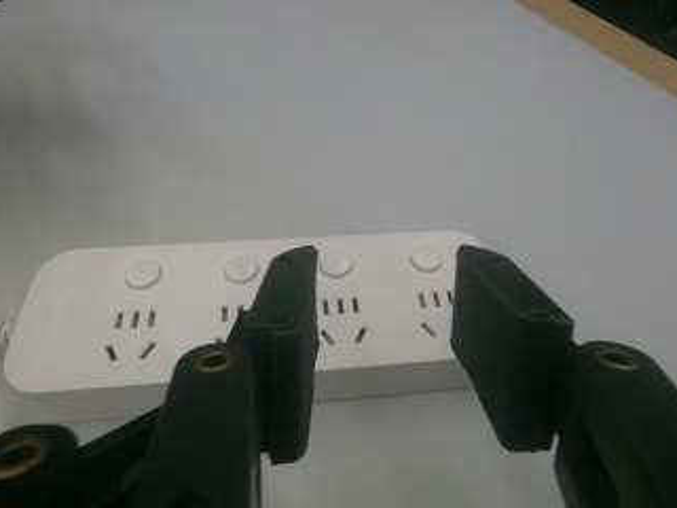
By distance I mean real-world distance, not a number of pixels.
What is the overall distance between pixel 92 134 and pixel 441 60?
27.8 cm

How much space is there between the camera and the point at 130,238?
25.3 cm

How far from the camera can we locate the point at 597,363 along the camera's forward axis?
0.07m

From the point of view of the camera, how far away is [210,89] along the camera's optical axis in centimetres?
34.1

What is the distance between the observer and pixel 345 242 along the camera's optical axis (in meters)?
0.22

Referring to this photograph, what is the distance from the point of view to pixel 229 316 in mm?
191

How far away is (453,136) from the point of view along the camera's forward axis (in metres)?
0.33

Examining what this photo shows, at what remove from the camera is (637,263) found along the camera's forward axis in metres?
0.26

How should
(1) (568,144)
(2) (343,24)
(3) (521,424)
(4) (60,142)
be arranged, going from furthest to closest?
1. (2) (343,24)
2. (1) (568,144)
3. (4) (60,142)
4. (3) (521,424)

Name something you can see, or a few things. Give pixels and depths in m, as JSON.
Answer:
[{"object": "strip", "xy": [206, 307], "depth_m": 0.193}]

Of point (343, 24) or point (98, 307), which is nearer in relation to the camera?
point (98, 307)

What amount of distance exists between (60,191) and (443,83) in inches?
11.17

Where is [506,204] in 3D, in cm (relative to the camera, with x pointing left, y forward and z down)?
(-10.5, 28.7, -3.1)

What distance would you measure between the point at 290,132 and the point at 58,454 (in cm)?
28.3

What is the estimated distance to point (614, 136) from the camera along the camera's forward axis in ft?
1.11

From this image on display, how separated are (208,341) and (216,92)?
0.22 meters

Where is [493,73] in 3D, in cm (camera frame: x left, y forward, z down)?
(-12.9, 38.1, -15.0)

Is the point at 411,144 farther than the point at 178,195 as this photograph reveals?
Yes
